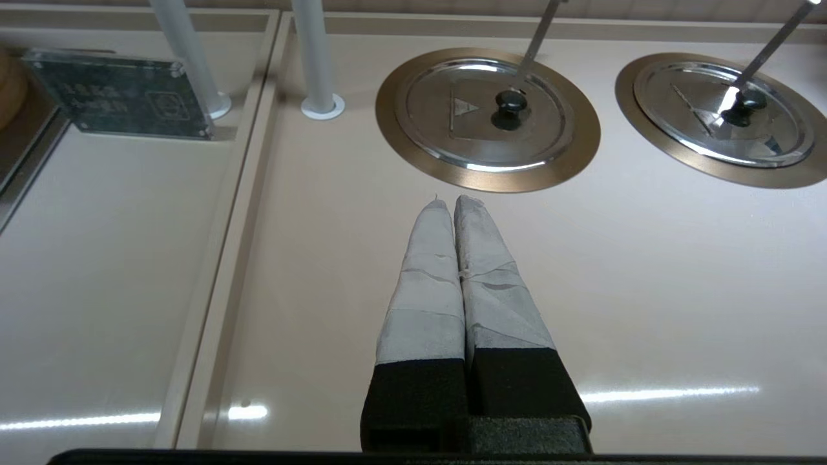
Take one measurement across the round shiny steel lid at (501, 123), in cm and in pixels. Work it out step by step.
Real span ~ 29.8 cm
Opposite edges: (378, 95), (597, 145)
Apparent span = sqrt((597 - 378)**2 + (145 - 95)**2) = 225 px
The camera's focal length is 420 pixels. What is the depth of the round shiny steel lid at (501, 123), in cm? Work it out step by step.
Distance from the camera = focal length * real span / apparent span = 420 * 29.8 / 225 = 55.6 cm
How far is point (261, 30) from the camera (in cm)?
64.0
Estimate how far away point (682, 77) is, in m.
0.632
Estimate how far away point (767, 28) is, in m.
0.685
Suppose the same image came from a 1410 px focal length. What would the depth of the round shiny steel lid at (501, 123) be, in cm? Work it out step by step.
Distance from the camera = focal length * real span / apparent span = 1410 * 29.8 / 225 = 186.7 cm
